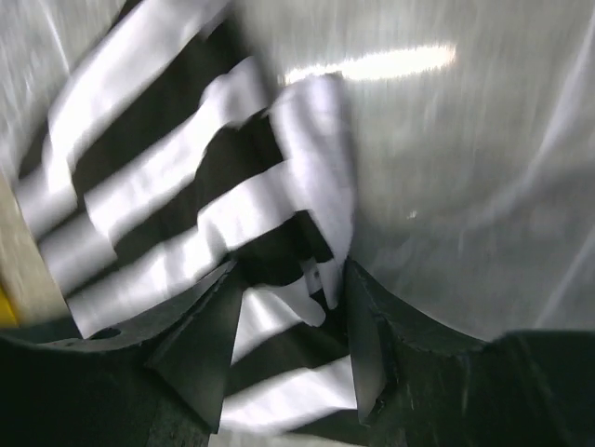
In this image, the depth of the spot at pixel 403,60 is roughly 4.4 in.
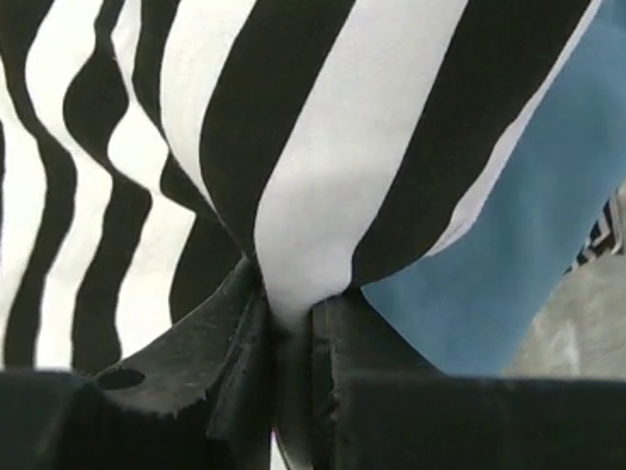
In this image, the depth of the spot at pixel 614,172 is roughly 10.9 in.
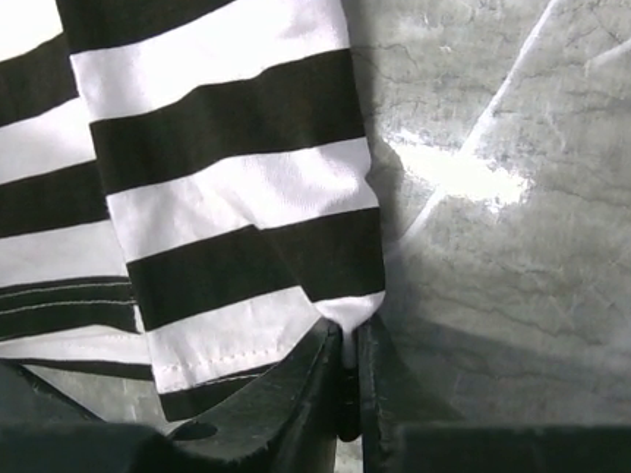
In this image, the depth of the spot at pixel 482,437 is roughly 1.3 in.
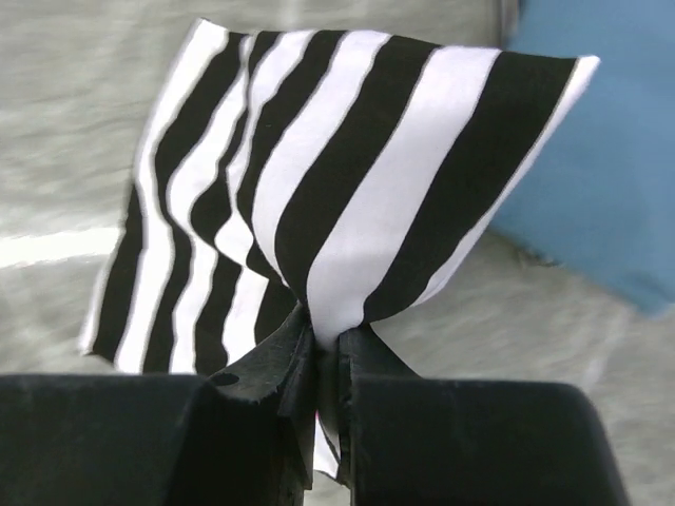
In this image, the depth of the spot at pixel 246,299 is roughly 8.3 in.
